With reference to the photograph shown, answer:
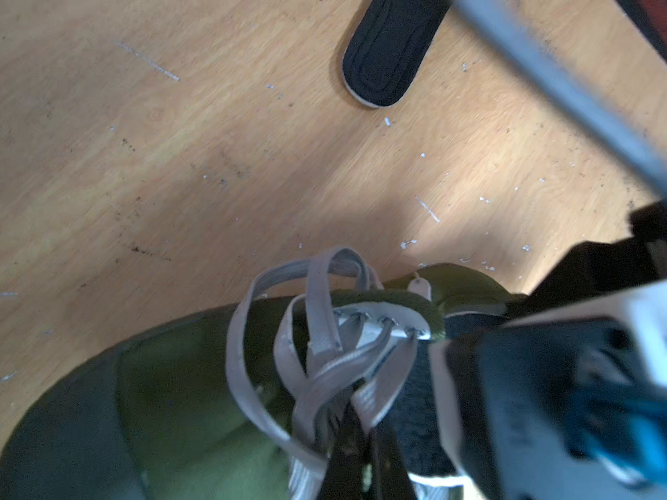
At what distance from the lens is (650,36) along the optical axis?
35.0 centimetres

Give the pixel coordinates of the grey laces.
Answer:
(323, 345)

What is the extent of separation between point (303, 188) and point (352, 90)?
3.79 inches

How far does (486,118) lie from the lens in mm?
283

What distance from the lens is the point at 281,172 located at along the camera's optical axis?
24.2 centimetres

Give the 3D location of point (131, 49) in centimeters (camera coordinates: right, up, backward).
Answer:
(-15.6, 14.7, -23.6)

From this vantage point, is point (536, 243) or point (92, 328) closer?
point (92, 328)

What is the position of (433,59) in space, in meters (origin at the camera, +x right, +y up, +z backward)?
(0.104, 0.183, -0.280)

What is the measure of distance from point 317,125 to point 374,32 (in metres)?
0.102

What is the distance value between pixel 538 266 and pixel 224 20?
36.5cm

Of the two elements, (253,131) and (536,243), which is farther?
(536,243)

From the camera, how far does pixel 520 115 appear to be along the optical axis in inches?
11.43

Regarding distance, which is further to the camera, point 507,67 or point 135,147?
point 507,67

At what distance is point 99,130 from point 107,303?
12.0 cm

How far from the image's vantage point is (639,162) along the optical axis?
0.311m

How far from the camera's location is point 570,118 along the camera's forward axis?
0.301 meters

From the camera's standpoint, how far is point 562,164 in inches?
11.49

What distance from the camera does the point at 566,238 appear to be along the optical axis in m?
0.281
